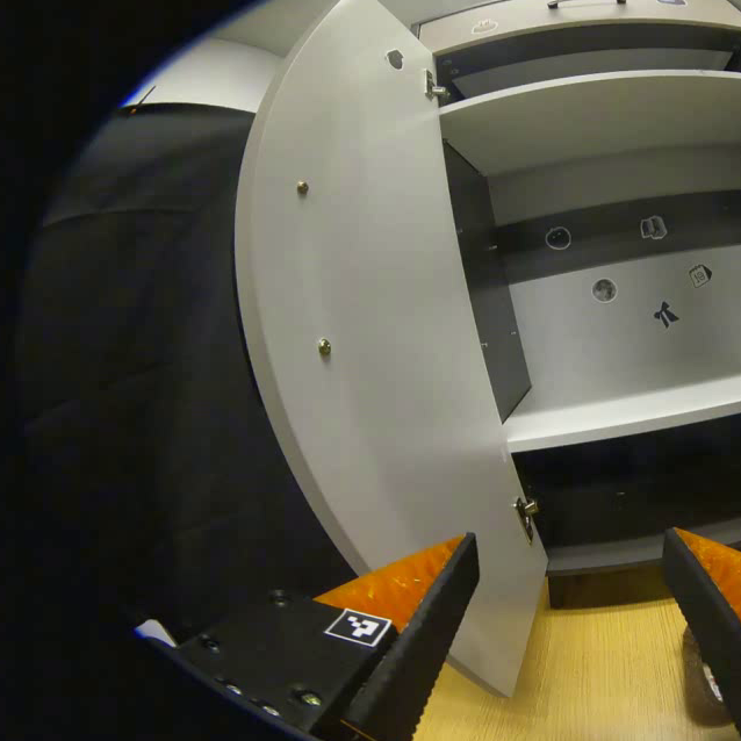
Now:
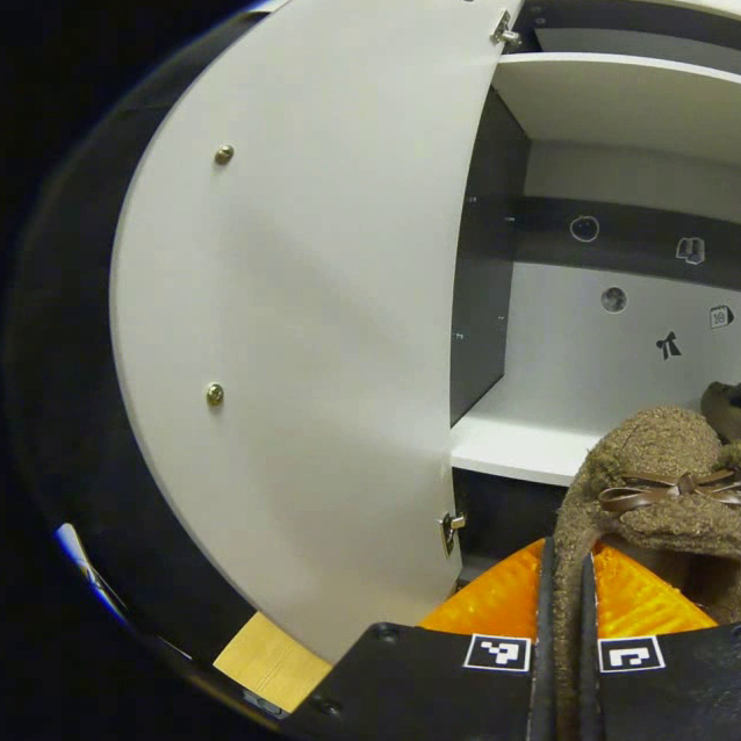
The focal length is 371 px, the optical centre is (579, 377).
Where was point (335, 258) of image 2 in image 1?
[379, 253]
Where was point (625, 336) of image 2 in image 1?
[624, 318]
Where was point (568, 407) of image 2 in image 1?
[596, 388]
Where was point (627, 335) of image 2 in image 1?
[626, 316]
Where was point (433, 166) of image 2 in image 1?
[426, 195]
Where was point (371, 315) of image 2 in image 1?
[413, 304]
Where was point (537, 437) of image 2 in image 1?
[576, 412]
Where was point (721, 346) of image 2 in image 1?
[711, 300]
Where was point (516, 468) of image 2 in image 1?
[574, 439]
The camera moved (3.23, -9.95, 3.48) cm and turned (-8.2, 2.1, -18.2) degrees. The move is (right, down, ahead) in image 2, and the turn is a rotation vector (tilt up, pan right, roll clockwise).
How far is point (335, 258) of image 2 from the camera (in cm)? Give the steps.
Same point in image 1: (379, 253)
Lens distortion: too large to triangulate
Depth by eye ≈ 17.5 cm
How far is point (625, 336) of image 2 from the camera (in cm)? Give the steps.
Same point in image 1: (624, 318)
Lens distortion: too large to triangulate
Depth by eye ≈ 54.4 cm
